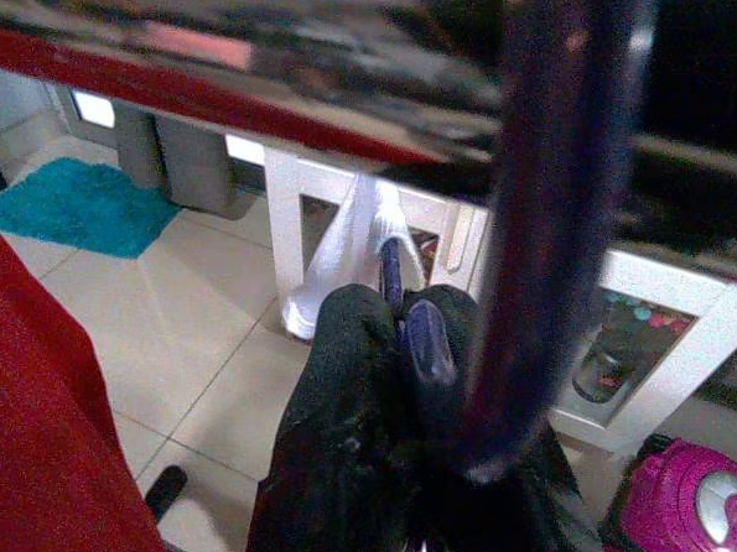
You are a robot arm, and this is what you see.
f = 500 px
<question>Give me the range from the camera to the spot at pixel (190, 516).</question>
<answer>~81.0cm</answer>
<question>Which is further off, the spot at pixel (716, 494) or the spot at pixel (543, 267)?</question>
<answer>the spot at pixel (716, 494)</answer>
<question>Tell me the distance from the camera to the spot at pixel (679, 345).</question>
<answer>~64.4cm</answer>
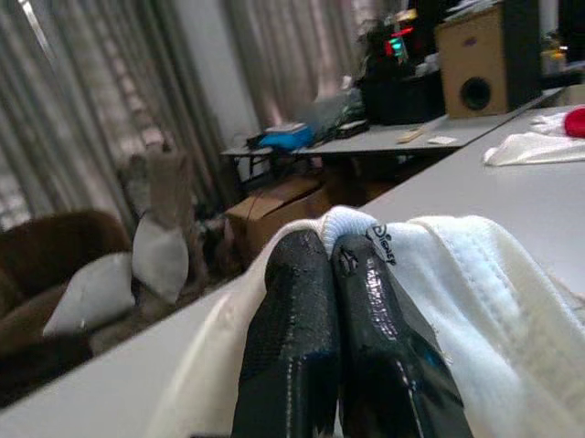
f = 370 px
<question>Give me the range from the camera to the spot at pixel (494, 240).</question>
<answer>~11.8cm</answer>
<question>Which is further off, the spot at pixel (460, 157) or the spot at pixel (546, 338)?</question>
<answer>the spot at pixel (460, 157)</answer>
<question>Tell me the distance from the camera to the spot at pixel (288, 296).</question>
<answer>~6.7cm</answer>
